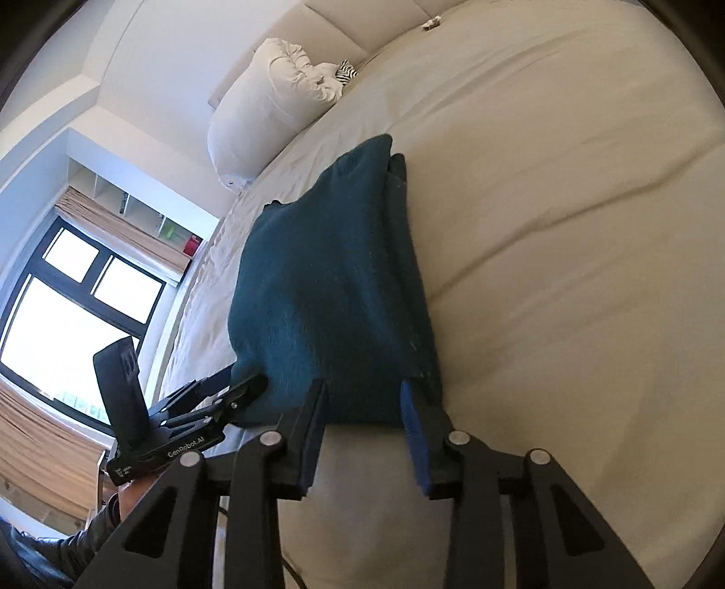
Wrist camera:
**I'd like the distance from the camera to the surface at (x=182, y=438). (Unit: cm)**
That's 16.8 cm.

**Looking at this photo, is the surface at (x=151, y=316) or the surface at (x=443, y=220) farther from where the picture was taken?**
Farther: the surface at (x=151, y=316)

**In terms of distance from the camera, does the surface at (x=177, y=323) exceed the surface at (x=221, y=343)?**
yes

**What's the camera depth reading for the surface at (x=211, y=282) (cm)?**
I'd estimate 66.9 cm.

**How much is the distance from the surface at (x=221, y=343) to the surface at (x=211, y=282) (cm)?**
It comes to 35.1 cm.

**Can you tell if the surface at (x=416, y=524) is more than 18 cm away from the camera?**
no

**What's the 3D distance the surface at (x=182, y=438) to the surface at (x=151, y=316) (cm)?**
Just about 274.7 cm.

